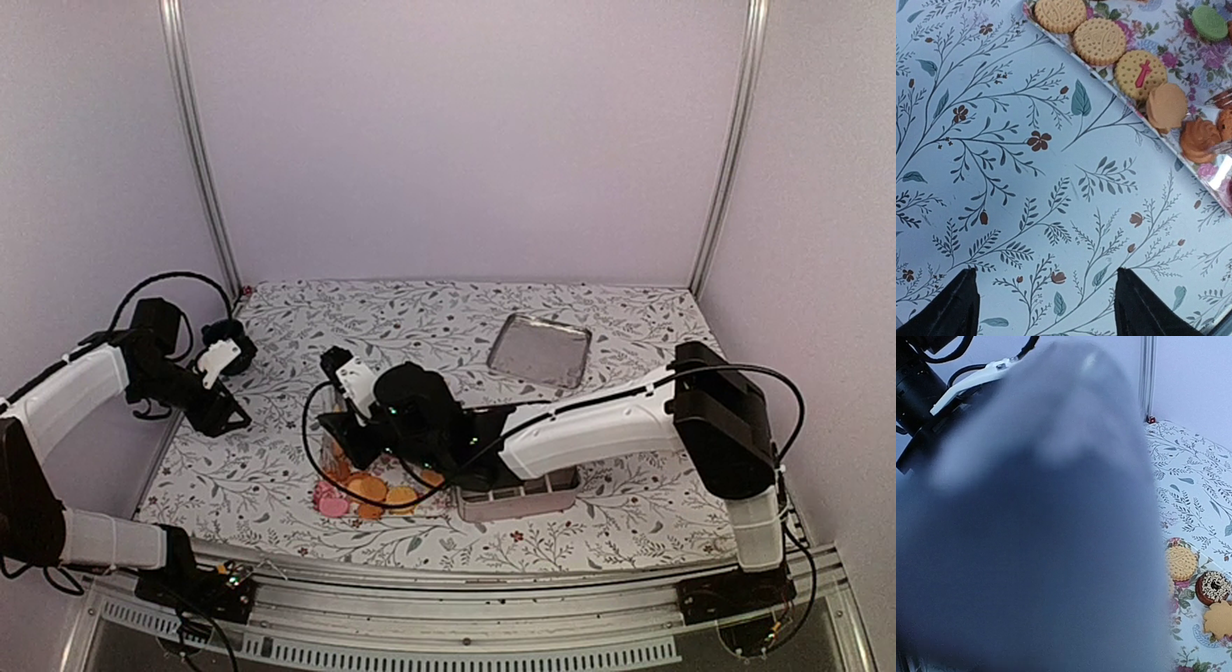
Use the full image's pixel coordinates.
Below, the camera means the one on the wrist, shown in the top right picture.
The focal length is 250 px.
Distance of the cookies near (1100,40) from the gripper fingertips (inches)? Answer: 7.6 inches.
